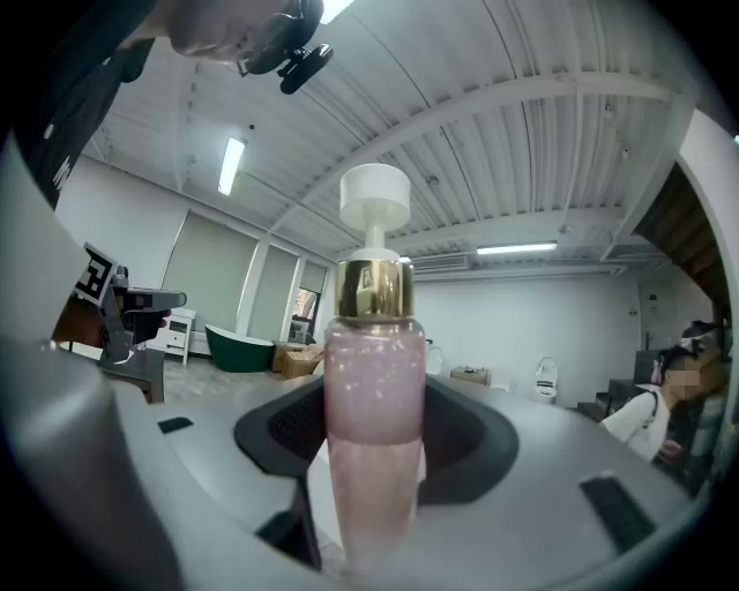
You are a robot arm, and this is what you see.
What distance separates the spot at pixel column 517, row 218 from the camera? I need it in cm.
183.5 cm
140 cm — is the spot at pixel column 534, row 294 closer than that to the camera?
no
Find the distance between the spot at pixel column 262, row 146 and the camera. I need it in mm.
1402 mm
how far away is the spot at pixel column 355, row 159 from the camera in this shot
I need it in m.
1.453 m
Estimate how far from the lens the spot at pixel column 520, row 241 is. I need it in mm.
2377 mm
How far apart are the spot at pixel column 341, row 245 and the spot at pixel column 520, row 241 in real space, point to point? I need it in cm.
353.0 cm
